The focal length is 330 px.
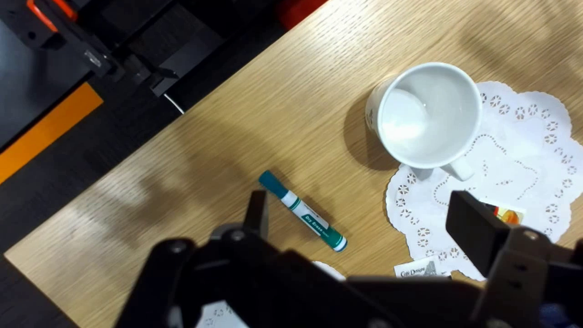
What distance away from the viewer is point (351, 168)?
1.291ft

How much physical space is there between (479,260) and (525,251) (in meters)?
0.032

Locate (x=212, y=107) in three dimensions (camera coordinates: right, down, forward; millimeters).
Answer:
(-89, -63, 369)

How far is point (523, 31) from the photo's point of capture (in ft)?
1.207

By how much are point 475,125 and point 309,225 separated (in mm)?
202

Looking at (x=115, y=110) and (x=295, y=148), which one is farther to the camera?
(x=115, y=110)

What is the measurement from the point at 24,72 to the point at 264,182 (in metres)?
0.270

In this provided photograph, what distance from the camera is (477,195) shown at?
406mm

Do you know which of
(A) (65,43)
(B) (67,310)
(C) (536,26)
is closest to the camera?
(A) (65,43)

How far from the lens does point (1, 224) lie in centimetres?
113.6

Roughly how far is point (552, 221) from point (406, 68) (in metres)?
0.271

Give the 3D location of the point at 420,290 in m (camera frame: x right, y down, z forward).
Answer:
(0.034, 0.034, 0.091)

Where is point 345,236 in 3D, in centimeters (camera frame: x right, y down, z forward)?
(6.4, 8.8, 41.3)

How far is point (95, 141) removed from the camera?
1.086 metres

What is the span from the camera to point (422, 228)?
411 mm

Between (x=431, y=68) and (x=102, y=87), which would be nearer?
(x=431, y=68)

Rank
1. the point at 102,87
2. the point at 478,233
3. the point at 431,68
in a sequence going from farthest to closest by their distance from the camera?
the point at 102,87, the point at 431,68, the point at 478,233

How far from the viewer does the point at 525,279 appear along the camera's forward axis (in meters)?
0.087

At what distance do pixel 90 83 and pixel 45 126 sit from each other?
0.201 metres

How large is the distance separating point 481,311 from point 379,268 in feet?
1.217

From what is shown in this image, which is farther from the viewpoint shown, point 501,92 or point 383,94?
point 501,92

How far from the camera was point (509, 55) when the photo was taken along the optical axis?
14.69 inches

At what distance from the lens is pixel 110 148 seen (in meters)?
1.096
